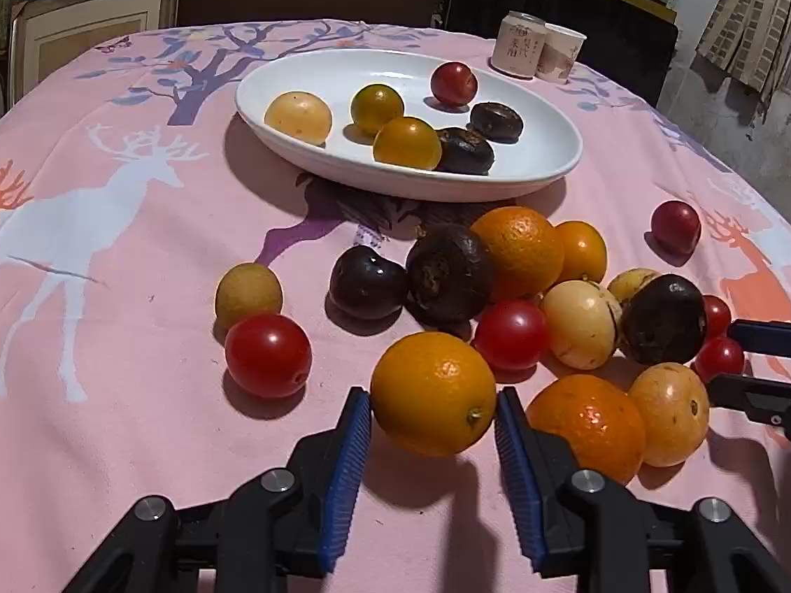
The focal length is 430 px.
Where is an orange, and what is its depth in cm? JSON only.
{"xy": [433, 393], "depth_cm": 11.0}
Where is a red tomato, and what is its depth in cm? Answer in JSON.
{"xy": [721, 359], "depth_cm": 17.9}
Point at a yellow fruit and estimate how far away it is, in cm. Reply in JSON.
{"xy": [247, 294], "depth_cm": 14.9}
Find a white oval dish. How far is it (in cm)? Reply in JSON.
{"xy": [527, 161], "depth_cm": 30.4}
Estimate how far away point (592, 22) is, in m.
1.27
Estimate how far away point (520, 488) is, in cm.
8.4
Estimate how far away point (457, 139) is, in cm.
25.4
